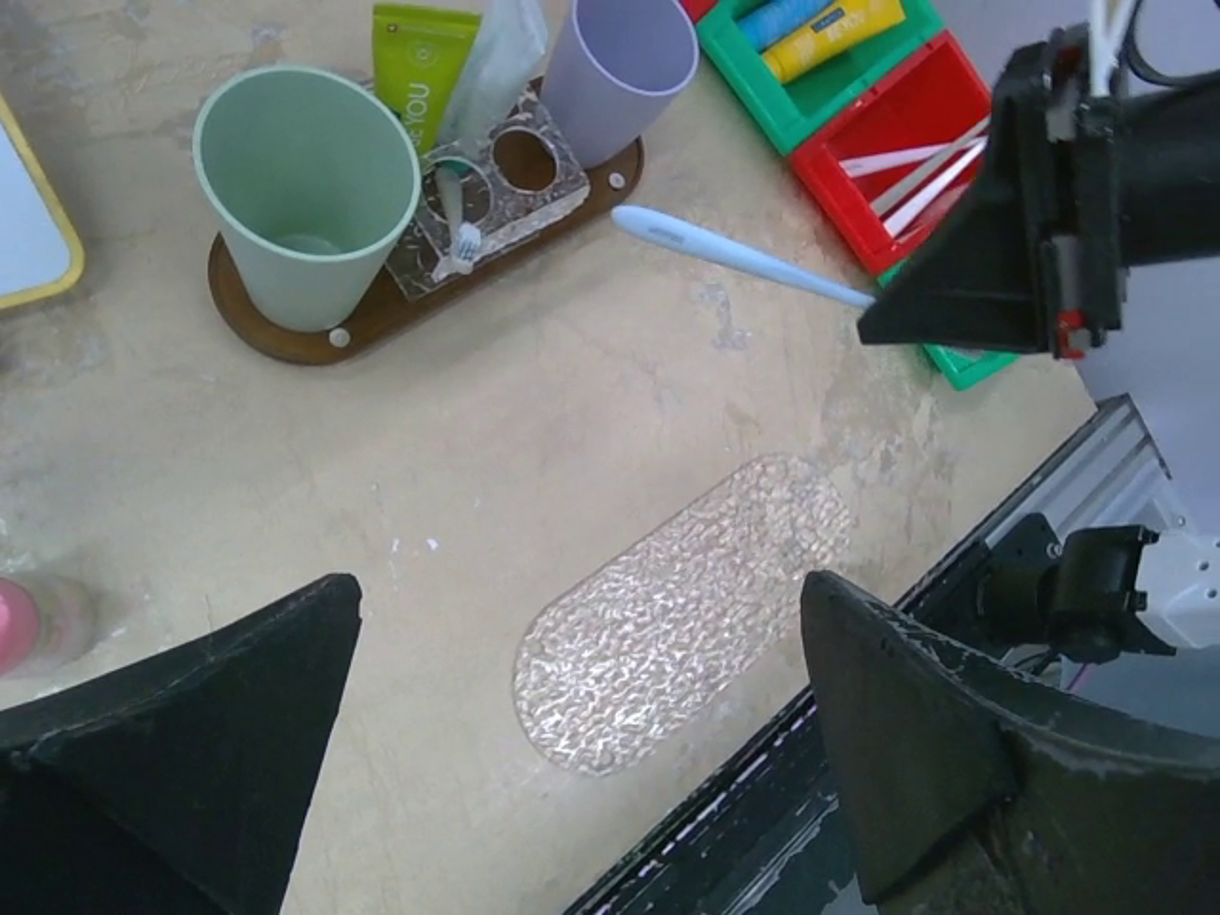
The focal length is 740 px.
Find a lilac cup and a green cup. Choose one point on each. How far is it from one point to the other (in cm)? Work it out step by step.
Lilac cup: at (624, 56), depth ≈ 45.6 cm
Green cup: at (307, 166), depth ≈ 36.4 cm
Offset in the image plane ≈ 18.9 cm
Depth offset = 45.6 - 36.4 = 9.2 cm
Distance = √(offset in the image plane² + depth offset²) = √(18.9² + 9.2²) = 21.0 cm
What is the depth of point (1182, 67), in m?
0.58
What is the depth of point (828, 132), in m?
0.57
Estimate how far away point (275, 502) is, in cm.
41.8
